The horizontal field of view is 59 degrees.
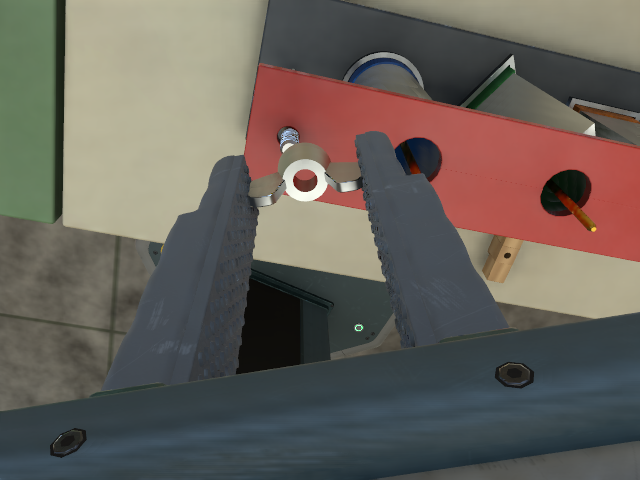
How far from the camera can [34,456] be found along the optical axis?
0.073 metres

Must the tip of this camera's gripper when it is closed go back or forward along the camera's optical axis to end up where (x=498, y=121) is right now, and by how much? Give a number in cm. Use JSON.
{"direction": "forward", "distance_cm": 4.5}

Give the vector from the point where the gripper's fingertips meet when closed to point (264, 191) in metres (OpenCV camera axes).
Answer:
(-0.014, 0.007, -0.014)

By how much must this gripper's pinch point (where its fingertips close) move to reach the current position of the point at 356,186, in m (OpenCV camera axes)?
(0.018, 0.006, -0.018)

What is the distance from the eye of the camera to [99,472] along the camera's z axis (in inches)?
2.72

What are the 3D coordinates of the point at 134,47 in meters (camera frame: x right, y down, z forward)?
(-0.120, -0.125, 0.366)

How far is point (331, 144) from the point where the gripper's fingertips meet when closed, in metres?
0.052

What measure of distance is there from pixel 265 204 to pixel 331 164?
30 mm

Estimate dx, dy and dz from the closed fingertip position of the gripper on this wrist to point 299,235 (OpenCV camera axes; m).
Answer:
(-0.010, 0.020, 0.228)

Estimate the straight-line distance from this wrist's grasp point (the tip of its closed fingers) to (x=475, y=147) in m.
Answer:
0.093

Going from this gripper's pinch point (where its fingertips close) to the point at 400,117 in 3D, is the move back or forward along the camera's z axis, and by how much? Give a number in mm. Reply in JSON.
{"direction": "forward", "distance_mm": 42}

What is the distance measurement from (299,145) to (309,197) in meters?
0.019

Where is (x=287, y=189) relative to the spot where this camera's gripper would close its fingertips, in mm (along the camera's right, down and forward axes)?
(-6, 6, -5)

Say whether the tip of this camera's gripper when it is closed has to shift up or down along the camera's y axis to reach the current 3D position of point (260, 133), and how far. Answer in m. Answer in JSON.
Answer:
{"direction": "up", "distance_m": 0.023}

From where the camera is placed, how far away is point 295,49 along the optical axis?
35.9 cm

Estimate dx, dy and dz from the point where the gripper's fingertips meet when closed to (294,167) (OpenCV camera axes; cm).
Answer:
(-0.4, -0.2, -0.9)

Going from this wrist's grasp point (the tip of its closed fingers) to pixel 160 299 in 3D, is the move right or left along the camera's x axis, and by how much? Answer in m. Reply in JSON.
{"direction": "left", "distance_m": 0.029}

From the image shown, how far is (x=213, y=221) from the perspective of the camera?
15.3cm

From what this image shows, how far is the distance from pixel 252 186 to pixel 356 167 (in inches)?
1.46

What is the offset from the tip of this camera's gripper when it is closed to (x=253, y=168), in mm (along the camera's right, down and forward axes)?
(-25, -9, 51)
